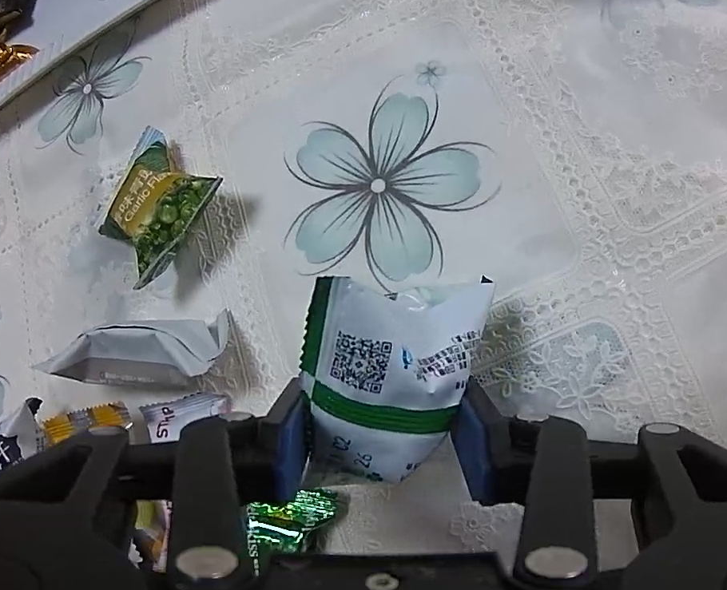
Measured from the camera, the spot at [323, 395] is 12 centimeters away.
In the comparison between the spot at [219, 310] and the spot at [698, 159], the closer to the camera is the spot at [698, 159].
From where the picture was taken, the spot at [391, 239] is about 21 centimeters away.
Looking through the camera, the spot at [256, 344] is about 22 centimeters away.
The camera depth at the spot at [264, 158] is 24 centimeters.
The estimated depth of the spot at [182, 233] from the camera is 22 centimeters.
A string stretched from the spot at [219, 310] to the spot at [264, 158] would measure 7 centimeters.
